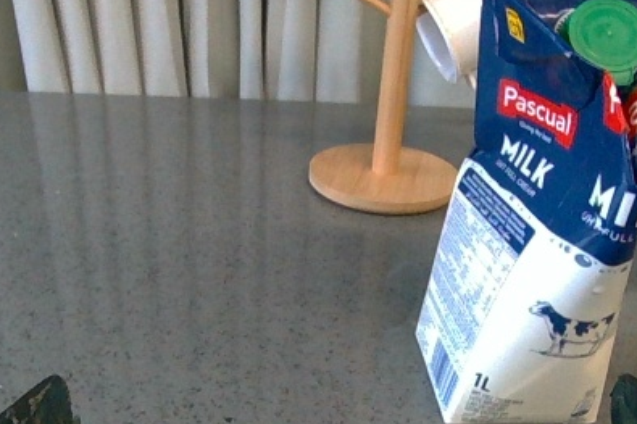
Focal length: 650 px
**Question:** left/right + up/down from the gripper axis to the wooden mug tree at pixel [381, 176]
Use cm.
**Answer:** Right 8.2 cm, down 14.4 cm

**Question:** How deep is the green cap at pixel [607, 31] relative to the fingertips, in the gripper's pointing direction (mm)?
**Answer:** About 155 mm

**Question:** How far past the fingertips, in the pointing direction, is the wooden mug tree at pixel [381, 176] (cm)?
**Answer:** About 41.5 cm

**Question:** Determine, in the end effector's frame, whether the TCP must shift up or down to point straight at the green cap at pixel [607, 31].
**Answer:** Up

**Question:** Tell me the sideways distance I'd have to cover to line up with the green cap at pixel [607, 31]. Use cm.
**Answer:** Right 10.9 cm

